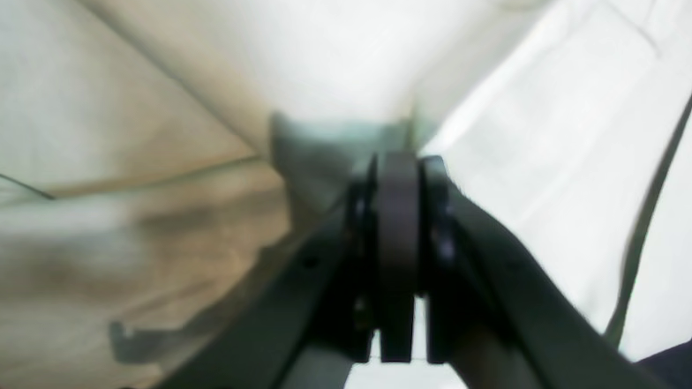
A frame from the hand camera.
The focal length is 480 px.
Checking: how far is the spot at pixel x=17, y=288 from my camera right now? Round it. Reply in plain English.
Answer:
Relative to the camera, the spot at pixel x=17, y=288 sits at a depth of 17 cm.
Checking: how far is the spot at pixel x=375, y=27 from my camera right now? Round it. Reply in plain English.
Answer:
The depth of the spot at pixel x=375, y=27 is 15 cm.
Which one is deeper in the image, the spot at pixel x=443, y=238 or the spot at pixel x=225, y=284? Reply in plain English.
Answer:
Between the spot at pixel x=225, y=284 and the spot at pixel x=443, y=238, the more distant from the lens is the spot at pixel x=225, y=284.
